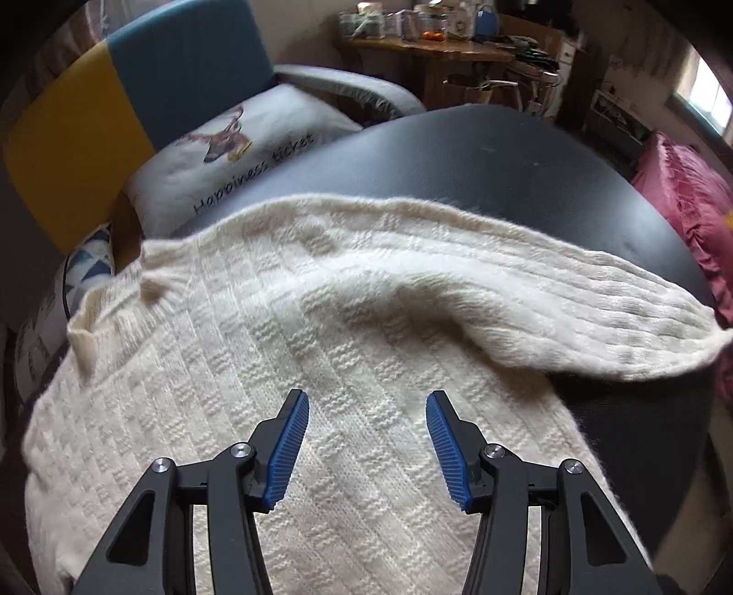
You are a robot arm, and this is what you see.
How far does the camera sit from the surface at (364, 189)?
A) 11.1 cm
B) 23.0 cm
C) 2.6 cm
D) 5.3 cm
B)
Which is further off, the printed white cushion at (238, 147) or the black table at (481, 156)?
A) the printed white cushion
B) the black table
A)
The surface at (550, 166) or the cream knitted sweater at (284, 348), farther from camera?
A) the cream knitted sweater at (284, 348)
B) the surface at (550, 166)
B)
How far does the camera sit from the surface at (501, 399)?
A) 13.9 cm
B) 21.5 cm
A)
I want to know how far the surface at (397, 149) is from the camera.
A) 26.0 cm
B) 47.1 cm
A)
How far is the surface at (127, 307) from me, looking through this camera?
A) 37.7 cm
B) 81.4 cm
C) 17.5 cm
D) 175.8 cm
C)
